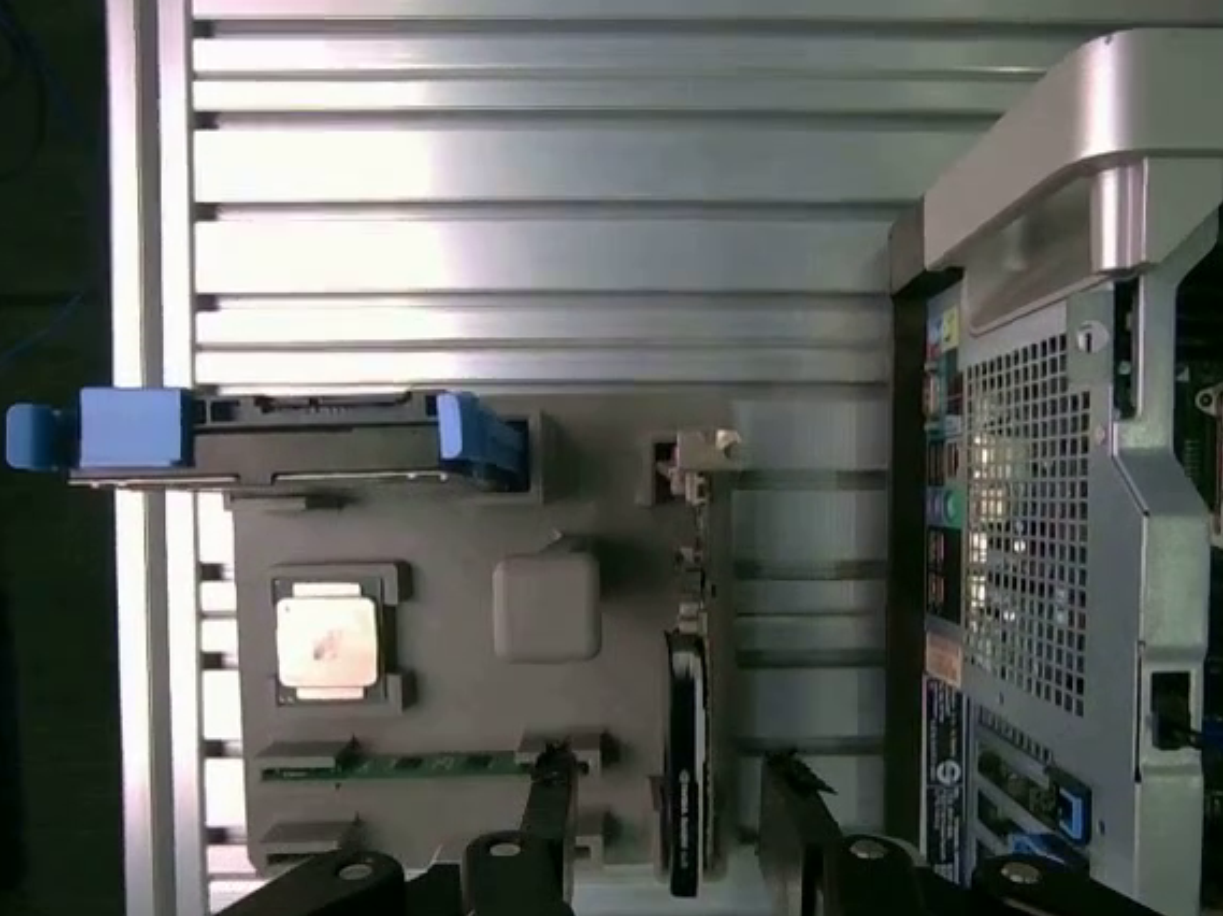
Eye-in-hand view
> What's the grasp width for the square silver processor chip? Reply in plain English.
Looks like 4.3 centimetres.
